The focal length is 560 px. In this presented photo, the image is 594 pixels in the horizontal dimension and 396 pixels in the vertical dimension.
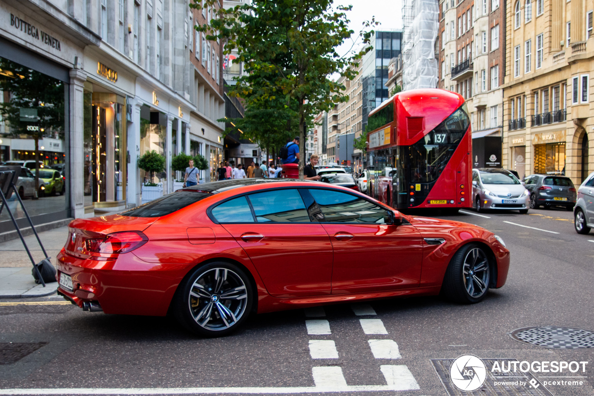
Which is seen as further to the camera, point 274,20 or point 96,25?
point 274,20

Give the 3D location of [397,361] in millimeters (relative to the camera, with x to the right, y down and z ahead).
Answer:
(782, 1271, 4352)

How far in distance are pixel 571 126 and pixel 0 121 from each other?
32671 mm

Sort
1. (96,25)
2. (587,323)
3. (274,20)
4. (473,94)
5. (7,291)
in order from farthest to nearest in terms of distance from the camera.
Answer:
(473,94), (274,20), (96,25), (7,291), (587,323)

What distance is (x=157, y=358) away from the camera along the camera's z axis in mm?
4414

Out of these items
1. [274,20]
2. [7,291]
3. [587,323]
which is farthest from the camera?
[274,20]

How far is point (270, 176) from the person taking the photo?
1366 inches

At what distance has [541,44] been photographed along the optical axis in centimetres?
3984

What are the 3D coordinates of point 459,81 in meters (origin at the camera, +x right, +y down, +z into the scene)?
(16.55, -11.90, 56.91)

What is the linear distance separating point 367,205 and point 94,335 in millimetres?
2958

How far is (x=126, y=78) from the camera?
19.9m

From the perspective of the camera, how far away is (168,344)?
4789 mm

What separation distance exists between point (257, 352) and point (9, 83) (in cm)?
966

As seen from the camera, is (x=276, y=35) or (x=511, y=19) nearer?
(x=276, y=35)

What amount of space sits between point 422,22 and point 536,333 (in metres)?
74.4

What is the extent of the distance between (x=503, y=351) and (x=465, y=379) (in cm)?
77

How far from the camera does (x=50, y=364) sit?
4.27m

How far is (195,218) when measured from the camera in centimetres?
502

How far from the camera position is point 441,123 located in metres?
17.2

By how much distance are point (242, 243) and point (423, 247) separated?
6.62 feet

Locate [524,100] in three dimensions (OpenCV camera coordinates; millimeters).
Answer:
(17176, -7369, 42281)

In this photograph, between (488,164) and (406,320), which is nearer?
(406,320)

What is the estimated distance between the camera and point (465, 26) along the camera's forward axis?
5500 cm
